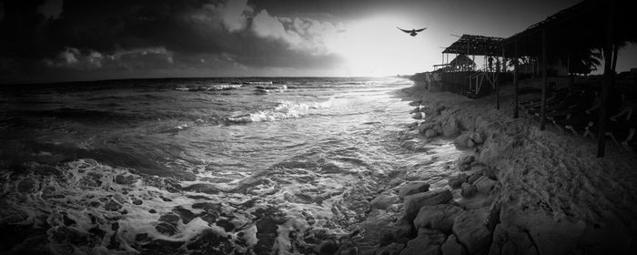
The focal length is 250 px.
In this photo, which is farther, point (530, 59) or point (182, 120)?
point (530, 59)

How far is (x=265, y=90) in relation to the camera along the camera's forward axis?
45.2 meters

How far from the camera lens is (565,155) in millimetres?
5484

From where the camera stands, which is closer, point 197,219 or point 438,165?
point 197,219

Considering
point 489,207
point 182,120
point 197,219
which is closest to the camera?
point 489,207

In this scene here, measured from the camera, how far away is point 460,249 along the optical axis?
11.1 ft

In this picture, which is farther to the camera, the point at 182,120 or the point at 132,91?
the point at 132,91

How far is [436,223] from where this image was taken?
4012 mm

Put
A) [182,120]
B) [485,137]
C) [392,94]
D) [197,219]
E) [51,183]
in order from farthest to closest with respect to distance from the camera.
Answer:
[392,94]
[182,120]
[485,137]
[51,183]
[197,219]

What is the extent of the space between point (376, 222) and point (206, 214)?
3477 mm

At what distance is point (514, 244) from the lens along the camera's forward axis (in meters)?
3.32

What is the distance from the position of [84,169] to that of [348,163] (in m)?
7.57

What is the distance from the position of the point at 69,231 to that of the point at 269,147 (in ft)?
20.4

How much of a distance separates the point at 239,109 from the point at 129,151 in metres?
12.2

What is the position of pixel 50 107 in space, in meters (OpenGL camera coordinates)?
(-21.05, 1.54, -20.02)

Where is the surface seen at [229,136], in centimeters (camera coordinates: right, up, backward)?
(-418, -41, -1200)

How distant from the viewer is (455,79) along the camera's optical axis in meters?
23.0

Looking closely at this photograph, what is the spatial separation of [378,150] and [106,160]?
8798mm

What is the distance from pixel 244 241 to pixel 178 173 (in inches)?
160

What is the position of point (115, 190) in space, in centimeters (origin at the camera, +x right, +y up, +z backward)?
(-493, -153, -618)

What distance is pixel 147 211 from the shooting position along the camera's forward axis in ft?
17.6

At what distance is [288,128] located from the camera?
44.7 ft

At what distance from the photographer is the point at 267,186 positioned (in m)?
6.53
